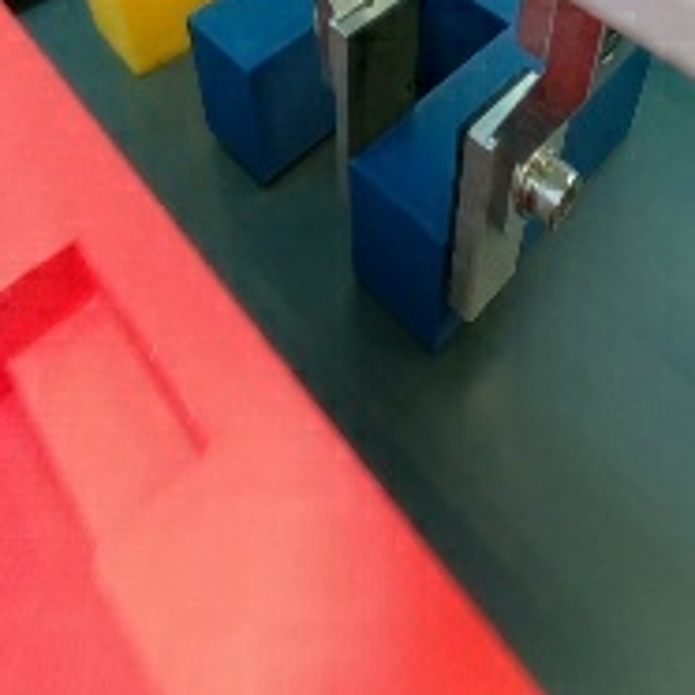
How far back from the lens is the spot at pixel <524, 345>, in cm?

15.0 cm

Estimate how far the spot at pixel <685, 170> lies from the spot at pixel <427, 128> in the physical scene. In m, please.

0.087 m

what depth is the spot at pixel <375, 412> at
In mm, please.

143 mm

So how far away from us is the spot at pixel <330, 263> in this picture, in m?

0.168 m

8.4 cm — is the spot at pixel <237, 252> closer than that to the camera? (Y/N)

N

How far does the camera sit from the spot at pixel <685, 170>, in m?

0.178 m

